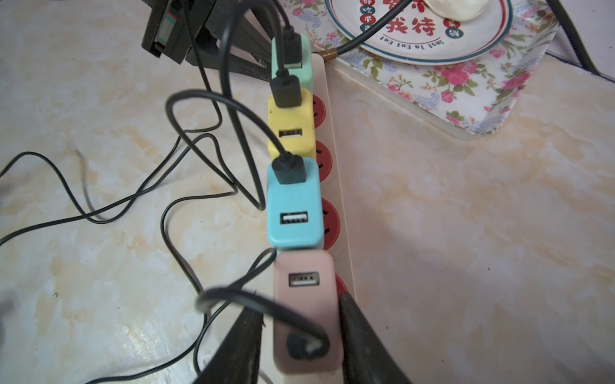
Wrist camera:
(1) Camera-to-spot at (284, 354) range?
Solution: 7.6cm
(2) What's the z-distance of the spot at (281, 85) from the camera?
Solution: 10.6cm
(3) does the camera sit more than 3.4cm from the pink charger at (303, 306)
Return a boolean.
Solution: True
